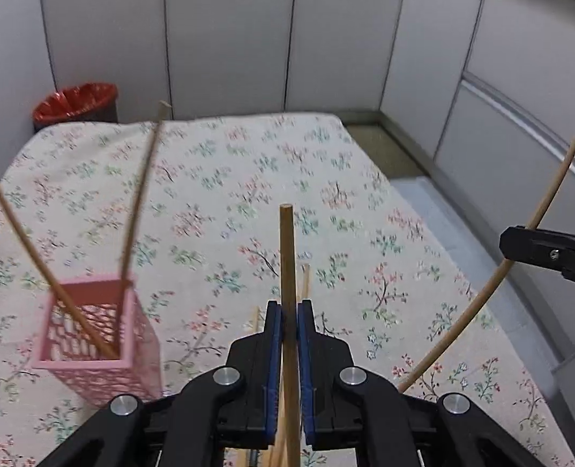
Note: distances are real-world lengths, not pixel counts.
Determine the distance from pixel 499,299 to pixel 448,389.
619 mm

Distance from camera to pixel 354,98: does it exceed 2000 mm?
no

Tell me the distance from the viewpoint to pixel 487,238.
832 mm

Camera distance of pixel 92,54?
793 mm

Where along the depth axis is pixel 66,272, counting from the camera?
326 mm

